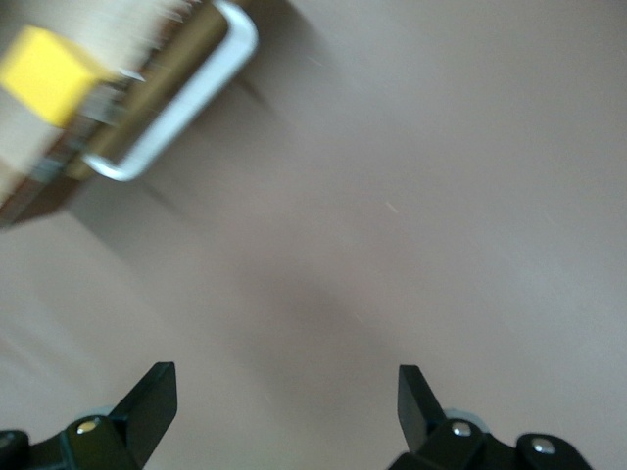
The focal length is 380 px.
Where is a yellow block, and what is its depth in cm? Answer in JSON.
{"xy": [46, 70], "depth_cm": 27.3}
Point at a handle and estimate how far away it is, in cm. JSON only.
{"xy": [238, 44], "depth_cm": 28.5}
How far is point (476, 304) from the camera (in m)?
0.48
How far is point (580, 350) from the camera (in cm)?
49.1
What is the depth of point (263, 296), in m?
0.49
